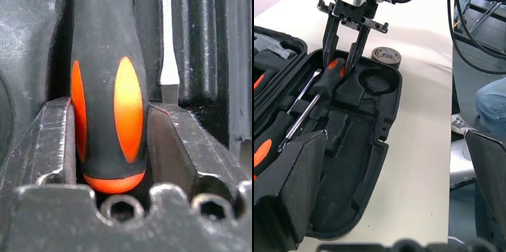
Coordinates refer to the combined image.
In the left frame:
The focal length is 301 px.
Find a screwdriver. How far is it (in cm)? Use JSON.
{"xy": [104, 72], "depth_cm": 9.2}
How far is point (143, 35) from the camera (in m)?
0.113
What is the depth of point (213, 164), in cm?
6.4
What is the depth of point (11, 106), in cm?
9.7
